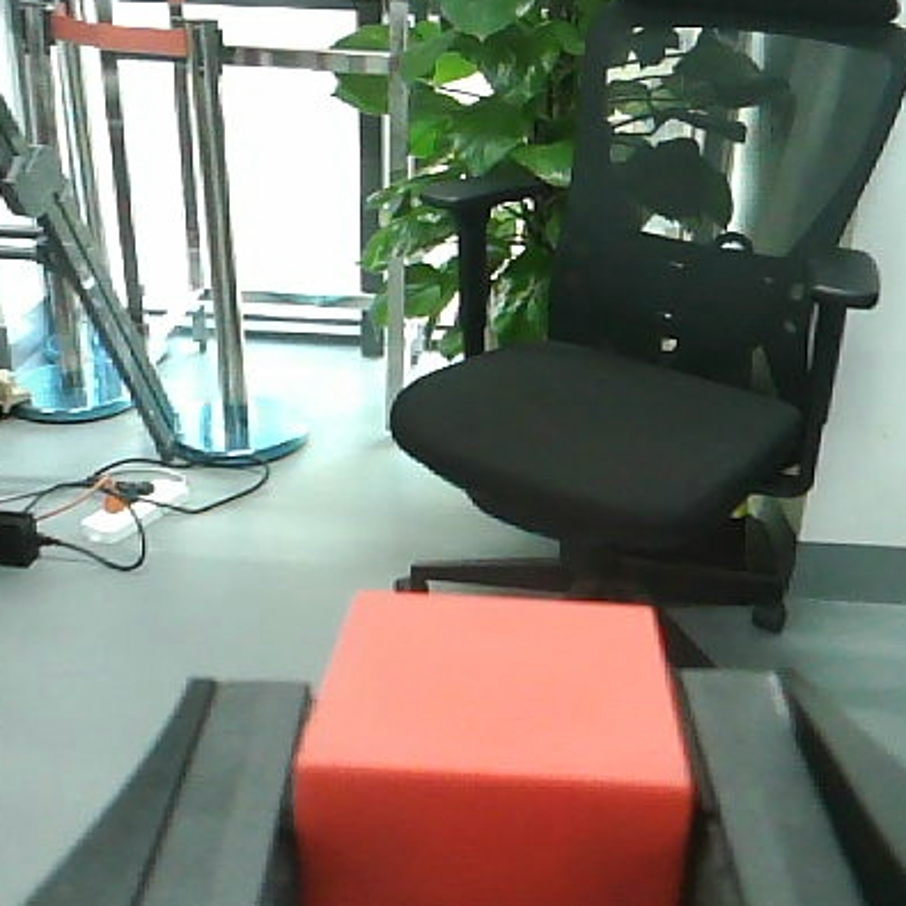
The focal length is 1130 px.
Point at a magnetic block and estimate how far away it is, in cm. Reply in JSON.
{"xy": [496, 790], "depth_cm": 8.4}
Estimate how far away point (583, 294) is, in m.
1.791
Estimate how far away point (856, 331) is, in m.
1.763
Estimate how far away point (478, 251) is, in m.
1.679
